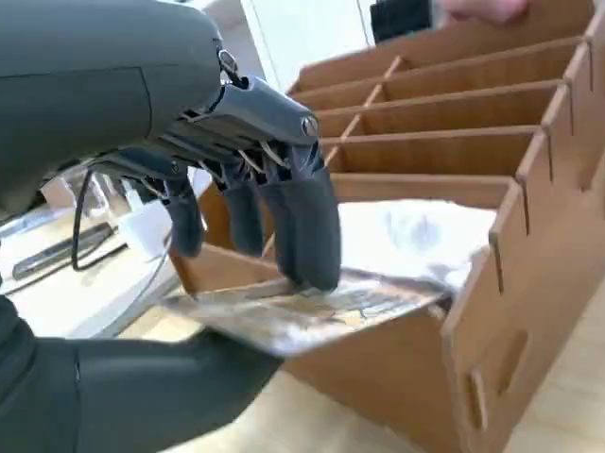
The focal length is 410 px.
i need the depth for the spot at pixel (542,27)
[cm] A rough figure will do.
21 centimeters
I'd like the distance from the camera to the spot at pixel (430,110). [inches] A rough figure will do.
9 inches
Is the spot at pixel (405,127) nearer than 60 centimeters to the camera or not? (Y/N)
Y
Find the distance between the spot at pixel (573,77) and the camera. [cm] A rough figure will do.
17 centimeters
